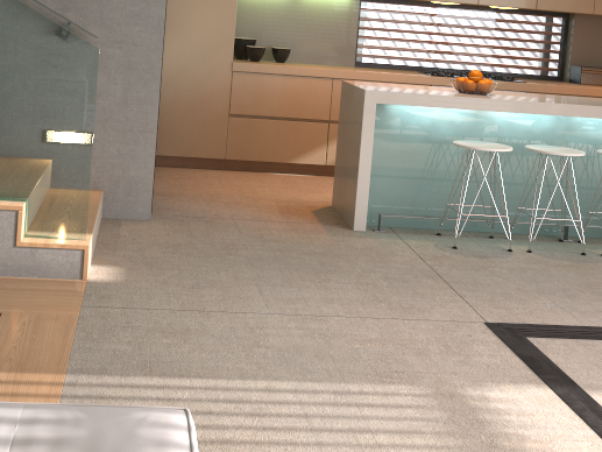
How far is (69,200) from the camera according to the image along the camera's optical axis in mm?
5015

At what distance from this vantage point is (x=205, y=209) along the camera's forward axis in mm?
6915

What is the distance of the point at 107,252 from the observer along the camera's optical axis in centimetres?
558

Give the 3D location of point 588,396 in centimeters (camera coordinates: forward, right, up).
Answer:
(406, 109, -63)

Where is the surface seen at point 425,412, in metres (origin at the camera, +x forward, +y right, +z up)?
(3.77, 0.44, -0.65)

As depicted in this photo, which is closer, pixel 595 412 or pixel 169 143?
pixel 595 412

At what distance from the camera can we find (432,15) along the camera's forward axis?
925cm

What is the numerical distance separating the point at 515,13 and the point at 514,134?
291cm

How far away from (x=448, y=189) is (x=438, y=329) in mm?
2238

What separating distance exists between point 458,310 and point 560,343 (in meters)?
0.52

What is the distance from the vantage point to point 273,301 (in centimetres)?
495

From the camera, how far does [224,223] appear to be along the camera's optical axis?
6.54 m

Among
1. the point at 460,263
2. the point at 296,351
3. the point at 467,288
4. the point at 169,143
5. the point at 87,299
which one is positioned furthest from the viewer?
the point at 169,143

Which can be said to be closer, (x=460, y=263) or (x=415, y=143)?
(x=460, y=263)

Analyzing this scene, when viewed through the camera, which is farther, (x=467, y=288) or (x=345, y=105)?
(x=345, y=105)

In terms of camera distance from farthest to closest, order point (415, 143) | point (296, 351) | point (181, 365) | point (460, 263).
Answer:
1. point (415, 143)
2. point (460, 263)
3. point (296, 351)
4. point (181, 365)

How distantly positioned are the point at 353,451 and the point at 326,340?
1073 mm

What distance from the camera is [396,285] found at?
5.41 metres

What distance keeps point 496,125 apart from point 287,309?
2.60m

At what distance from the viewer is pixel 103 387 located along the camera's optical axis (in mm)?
3733

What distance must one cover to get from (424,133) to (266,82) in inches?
81.2

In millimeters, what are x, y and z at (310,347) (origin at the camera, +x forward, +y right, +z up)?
(4343, 37, -489)

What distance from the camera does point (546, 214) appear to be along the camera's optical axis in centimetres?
698
